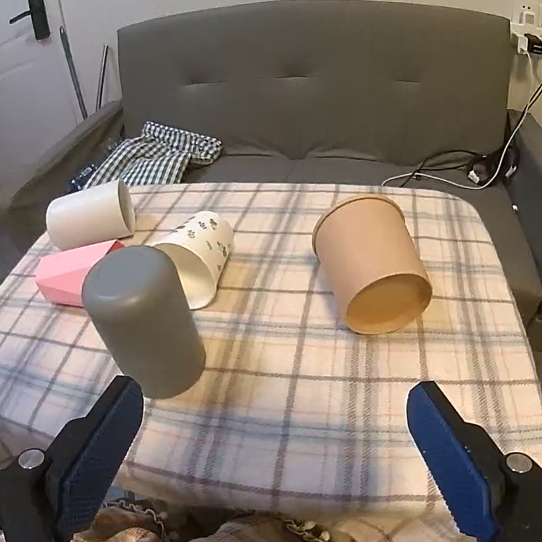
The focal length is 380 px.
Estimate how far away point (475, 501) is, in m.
0.063
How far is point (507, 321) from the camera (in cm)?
29.9
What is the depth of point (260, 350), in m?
0.305
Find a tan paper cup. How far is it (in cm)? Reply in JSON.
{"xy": [363, 244], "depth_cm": 28.0}
